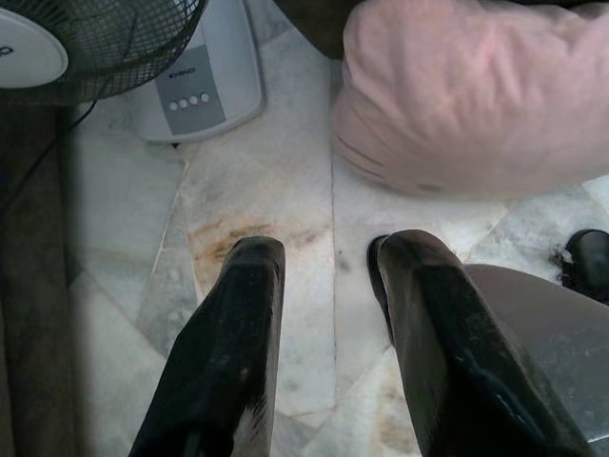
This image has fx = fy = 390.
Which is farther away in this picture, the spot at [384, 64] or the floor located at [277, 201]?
The floor located at [277, 201].
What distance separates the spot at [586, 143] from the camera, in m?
0.352 metres.
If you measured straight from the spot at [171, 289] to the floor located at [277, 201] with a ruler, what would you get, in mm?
251 millimetres.
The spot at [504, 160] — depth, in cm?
37.8 centimetres.
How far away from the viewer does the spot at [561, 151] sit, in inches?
14.2 inches.
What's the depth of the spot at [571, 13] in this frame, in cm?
30.2 centimetres.
